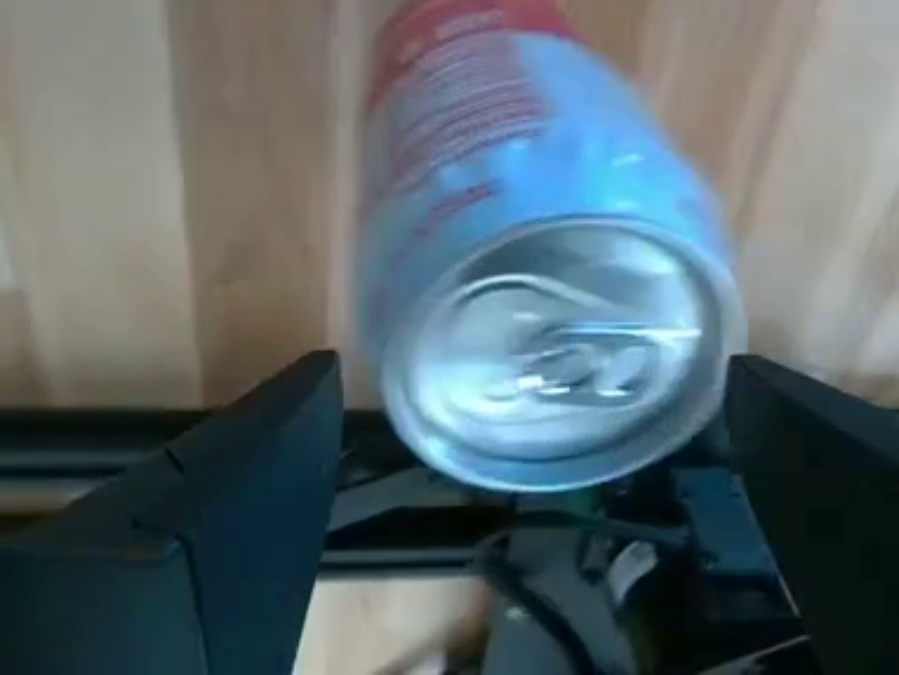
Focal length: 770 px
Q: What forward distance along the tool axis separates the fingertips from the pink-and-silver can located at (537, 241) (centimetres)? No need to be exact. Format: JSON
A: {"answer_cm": 1}
